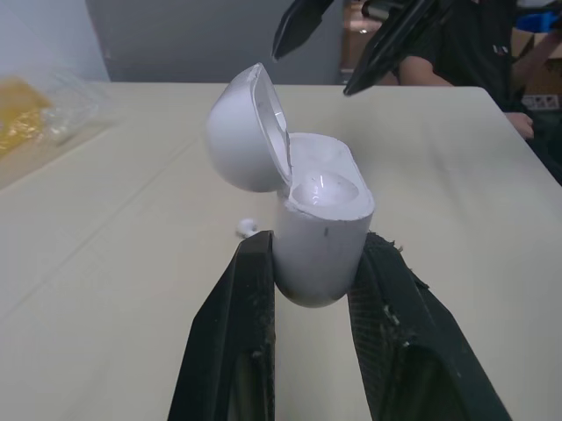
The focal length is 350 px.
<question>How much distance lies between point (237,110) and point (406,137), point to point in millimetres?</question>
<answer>About 380 millimetres.</answer>
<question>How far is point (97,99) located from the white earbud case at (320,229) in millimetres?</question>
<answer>The distance is about 488 millimetres.</answer>
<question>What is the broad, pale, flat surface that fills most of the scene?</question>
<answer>A tabletop</answer>
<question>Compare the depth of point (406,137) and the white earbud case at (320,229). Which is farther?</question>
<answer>Point (406,137) is further.</answer>
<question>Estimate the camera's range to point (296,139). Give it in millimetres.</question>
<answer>Close to 88 millimetres.</answer>
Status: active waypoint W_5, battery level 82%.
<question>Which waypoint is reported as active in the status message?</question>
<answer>The active waypoint is reported as W_5.</answer>
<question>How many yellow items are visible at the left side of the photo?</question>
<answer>One</answer>
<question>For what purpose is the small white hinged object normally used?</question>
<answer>Storing and charging wireless earbuds</answer>
